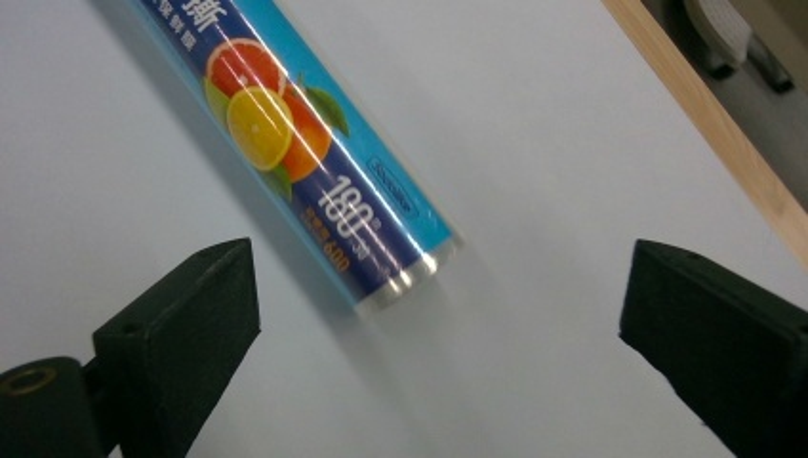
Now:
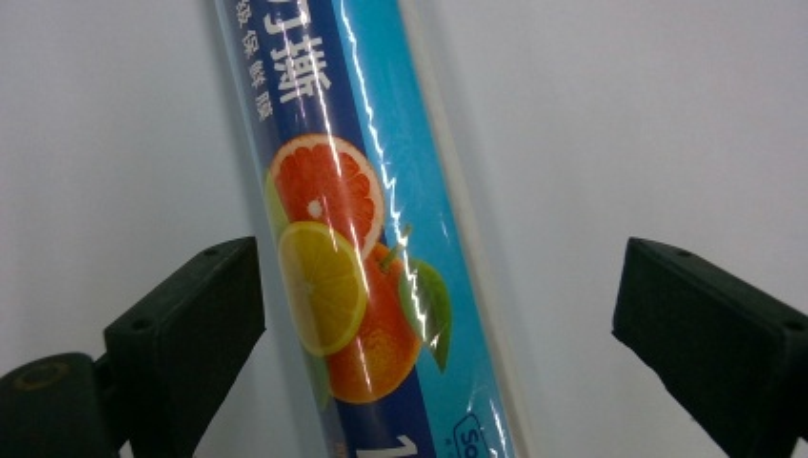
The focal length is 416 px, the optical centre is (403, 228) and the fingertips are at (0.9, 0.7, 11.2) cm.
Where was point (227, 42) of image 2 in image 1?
[144, 18]
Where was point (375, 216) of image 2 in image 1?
[279, 71]
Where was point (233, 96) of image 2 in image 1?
[154, 57]
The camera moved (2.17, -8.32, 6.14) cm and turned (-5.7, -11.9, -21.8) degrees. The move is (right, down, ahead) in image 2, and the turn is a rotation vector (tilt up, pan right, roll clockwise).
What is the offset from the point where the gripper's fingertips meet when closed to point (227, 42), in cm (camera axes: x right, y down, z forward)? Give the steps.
Match in image 1: (144, 18)
Lens distortion: small
With the camera's turn undone = (144, 18) rotated by (5.7, 11.9, 21.8) degrees = (336, -82)
Shift in y = -82 - 42 = -124 px
Pixels from centre = -82 - 228 = -310 px
Depth = (focal length * move down - pixels from centre * move ahead) / shift = (416 * (-8.32) - (-310) * 6.14) / (-124) = (-3461.12 - (-1903.4)) / (-124) = -1557.72 / (-124) = 12.6 cm
Right of the camera = (x - centre x) * depth / focal length = (227 - 403) * 12.6 / 416 = -5.3 cm
Down from the camera = (y - centre y) * depth / focal length = (42 - 228) * 12.6 / 416 = -5.6 cm
From the fingertips = (right, down, depth) - fingertips = (-5.3, -5.6, 12.6) - (0.9, 0.7, 11.2) = (-6.2, -6.3, 1.4) cm
If I closed now, would that point be between the fingertips? no
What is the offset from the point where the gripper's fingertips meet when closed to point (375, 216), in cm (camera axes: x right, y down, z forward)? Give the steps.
Match in image 1: (279, 71)
Lens distortion: small
With the camera's turn undone = (279, 71) rotated by (5.7, 11.9, 21.8) degrees = (439, 7)
Shift in y = 7 - 216 = -209 px
Pixels from centre = 7 - 228 = -221 px
Depth = (focal length * move down - pixels from centre * move ahead) / shift = (416 * (-8.32) - (-221) * 6.14) / (-209) = (-3461.12 - (-1356.94)) / (-209) = -2104.18 / (-209) = 10.1 cm
Right of the camera = (x - centre x) * depth / focal length = (375 - 403) * 10.1 / 416 = -0.7 cm
Down from the camera = (y - centre y) * depth / focal length = (216 - 228) * 10.1 / 416 = -0.3 cm
From the fingertips = (right, down, depth) - fingertips = (-0.7, -0.3, 10.1) - (0.9, 0.7, 11.2) = (-1.6, -1.0, -1.1) cm
If I closed now, would that point be between the fingertips? maybe
